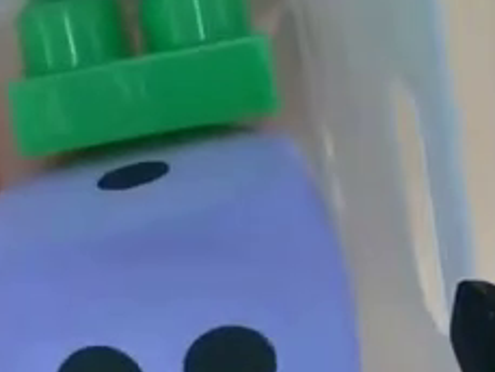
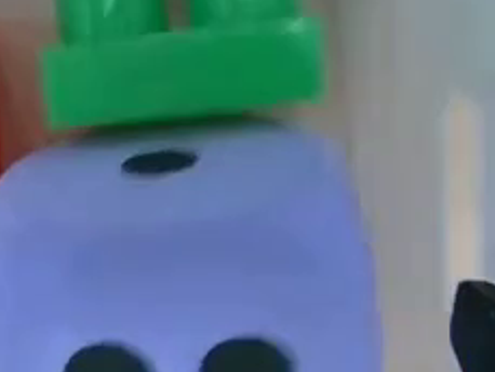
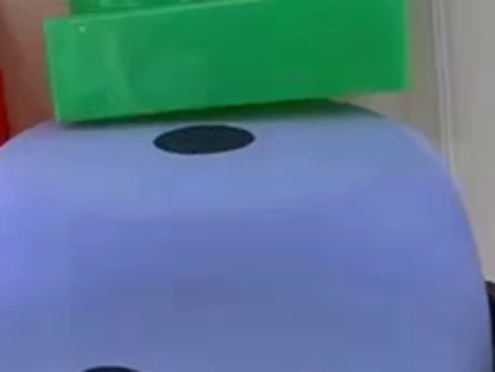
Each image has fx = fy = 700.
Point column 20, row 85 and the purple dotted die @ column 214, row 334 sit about 0.095 meters from each other.
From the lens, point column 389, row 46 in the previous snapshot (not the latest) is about 0.195 meters away.
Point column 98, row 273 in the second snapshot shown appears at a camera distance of 0.120 meters.
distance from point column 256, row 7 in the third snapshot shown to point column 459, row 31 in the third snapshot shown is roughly 0.066 meters
